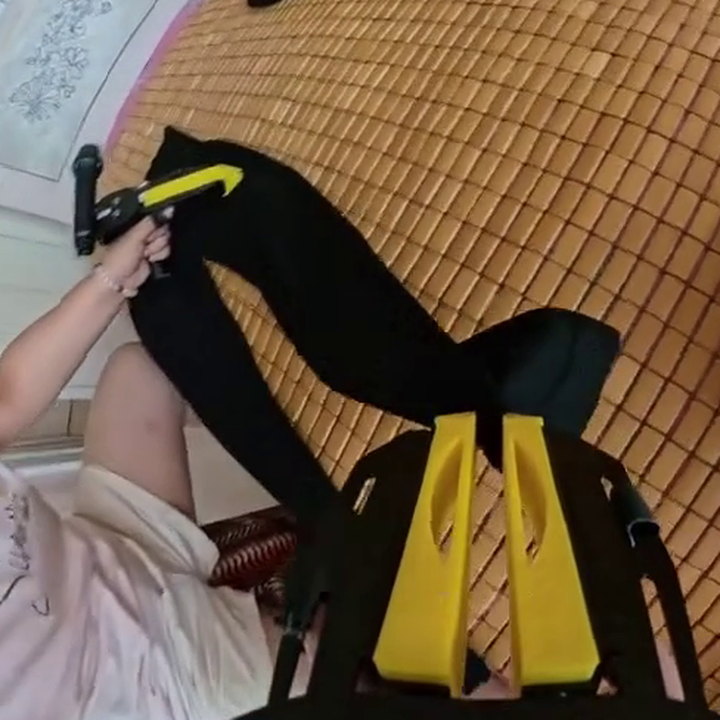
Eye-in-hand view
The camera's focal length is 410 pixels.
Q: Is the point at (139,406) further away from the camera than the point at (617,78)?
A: yes
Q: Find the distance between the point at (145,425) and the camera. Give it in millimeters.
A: about 660 millimetres
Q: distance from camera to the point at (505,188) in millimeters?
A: about 361 millimetres
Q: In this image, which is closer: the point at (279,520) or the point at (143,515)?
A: the point at (143,515)
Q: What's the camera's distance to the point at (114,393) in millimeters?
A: about 685 millimetres
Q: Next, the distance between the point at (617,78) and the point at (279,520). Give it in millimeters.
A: about 843 millimetres
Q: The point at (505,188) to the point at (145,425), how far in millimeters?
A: about 633 millimetres
